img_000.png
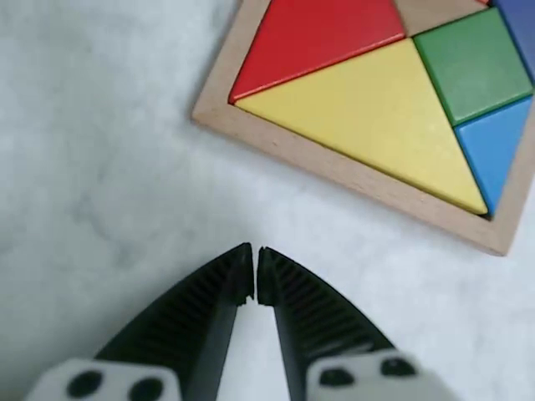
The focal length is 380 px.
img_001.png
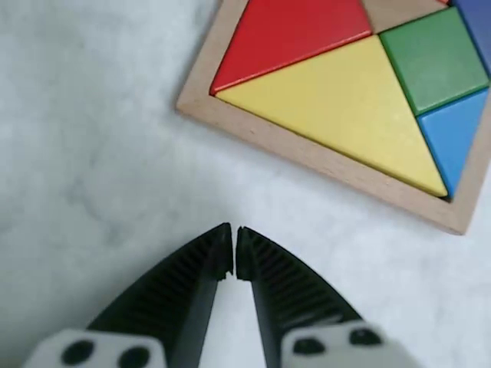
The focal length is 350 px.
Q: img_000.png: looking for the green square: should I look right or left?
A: Right.
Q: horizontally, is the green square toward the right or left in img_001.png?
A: Right.
